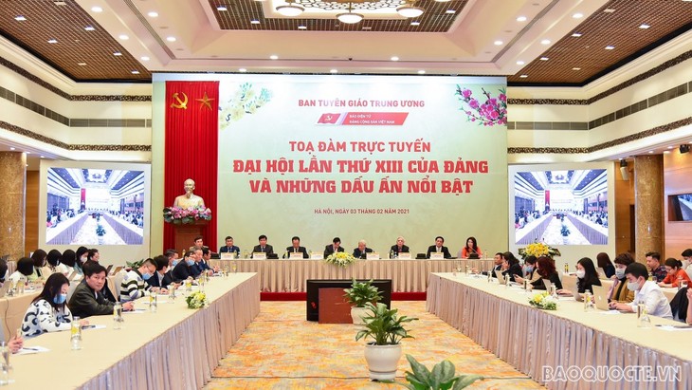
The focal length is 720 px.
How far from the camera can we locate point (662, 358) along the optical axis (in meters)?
3.84

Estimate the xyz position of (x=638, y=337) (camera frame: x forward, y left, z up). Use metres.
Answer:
(4.38, -1.79, -0.87)

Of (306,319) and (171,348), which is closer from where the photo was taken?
(171,348)

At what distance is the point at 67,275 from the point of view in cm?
909

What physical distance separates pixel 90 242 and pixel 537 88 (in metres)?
10.4

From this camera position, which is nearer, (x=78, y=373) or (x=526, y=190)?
(x=78, y=373)

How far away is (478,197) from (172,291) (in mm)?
9344

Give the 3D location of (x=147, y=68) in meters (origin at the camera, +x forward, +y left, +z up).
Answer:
(14.24, 3.95, 2.51)

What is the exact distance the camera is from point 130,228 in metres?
14.7

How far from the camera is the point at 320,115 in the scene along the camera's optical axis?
48.8 feet

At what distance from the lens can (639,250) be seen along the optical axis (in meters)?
14.6

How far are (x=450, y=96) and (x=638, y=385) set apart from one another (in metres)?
11.4

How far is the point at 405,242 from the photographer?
14820mm

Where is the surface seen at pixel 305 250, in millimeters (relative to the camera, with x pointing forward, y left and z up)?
(13938, 785, -1090)

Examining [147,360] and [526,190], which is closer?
[147,360]

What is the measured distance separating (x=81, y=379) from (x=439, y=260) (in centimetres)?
1020

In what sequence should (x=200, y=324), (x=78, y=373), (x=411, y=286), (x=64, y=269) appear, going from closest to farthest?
(x=78, y=373)
(x=200, y=324)
(x=64, y=269)
(x=411, y=286)

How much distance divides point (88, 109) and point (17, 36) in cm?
349

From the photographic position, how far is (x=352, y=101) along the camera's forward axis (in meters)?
14.9

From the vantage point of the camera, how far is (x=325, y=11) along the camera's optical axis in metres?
12.1

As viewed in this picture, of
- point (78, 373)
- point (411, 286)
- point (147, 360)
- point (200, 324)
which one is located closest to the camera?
point (78, 373)

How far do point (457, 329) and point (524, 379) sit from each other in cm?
308

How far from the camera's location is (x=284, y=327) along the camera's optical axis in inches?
381
